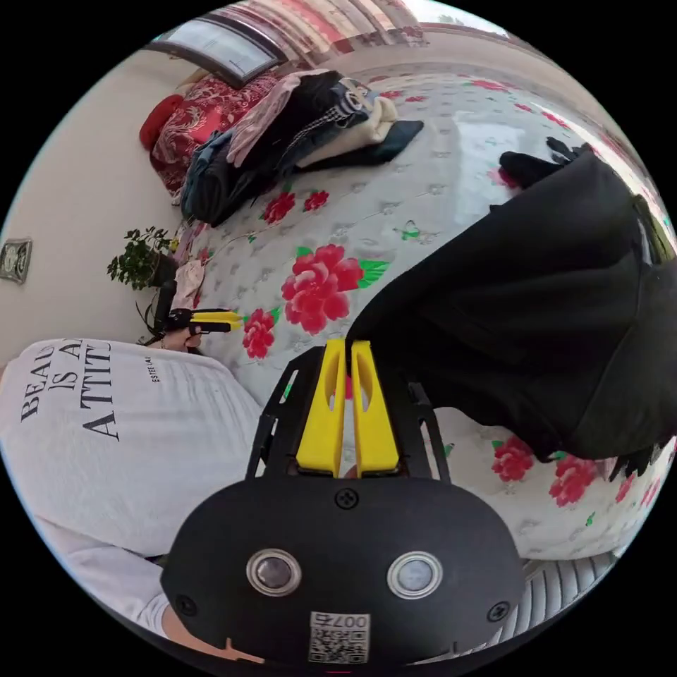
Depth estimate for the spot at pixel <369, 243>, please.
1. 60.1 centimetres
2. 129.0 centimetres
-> 1
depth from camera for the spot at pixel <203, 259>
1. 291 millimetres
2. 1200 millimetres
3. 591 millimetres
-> 2
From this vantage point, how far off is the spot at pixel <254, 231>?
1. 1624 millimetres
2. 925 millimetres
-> 2
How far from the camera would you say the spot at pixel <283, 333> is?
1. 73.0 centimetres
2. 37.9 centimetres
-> 1
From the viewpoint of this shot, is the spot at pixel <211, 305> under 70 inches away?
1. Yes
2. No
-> 1
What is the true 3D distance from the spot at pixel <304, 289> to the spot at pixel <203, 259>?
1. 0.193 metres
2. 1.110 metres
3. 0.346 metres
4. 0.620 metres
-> 2
